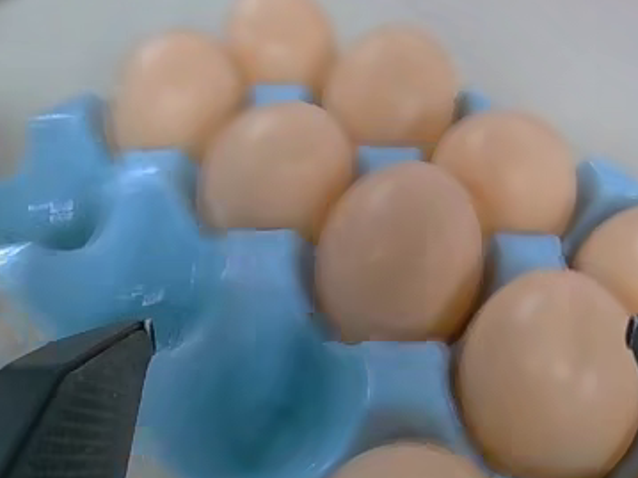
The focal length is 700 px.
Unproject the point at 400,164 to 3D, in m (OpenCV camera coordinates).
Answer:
(0.021, -0.019, 0.181)

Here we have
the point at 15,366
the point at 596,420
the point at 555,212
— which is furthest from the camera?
the point at 555,212

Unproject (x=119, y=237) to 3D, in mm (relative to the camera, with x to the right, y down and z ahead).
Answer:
(-53, 0, 192)

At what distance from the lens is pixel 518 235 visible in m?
0.177

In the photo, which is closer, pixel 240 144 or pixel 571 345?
pixel 571 345

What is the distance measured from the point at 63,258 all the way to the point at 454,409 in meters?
0.103

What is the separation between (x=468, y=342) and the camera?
0.509ft

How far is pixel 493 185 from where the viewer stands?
0.184 metres

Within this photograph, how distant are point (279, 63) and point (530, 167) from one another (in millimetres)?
94

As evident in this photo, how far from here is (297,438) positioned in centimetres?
15.3

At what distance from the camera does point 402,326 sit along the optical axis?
160mm

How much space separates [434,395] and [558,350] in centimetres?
2.7

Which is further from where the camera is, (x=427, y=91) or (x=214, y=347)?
(x=427, y=91)

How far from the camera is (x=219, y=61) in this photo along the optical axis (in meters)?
0.220

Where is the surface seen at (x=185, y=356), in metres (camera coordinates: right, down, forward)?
(-0.029, 0.026, 0.155)

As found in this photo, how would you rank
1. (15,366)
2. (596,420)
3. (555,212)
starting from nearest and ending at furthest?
(15,366) → (596,420) → (555,212)

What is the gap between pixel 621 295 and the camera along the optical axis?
0.542ft

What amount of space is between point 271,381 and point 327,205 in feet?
0.159

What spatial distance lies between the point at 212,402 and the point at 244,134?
0.259 ft

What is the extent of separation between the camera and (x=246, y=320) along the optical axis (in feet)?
0.547

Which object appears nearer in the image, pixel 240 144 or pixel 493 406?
pixel 493 406

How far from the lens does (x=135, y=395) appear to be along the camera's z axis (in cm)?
9.5

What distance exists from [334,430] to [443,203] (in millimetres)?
58
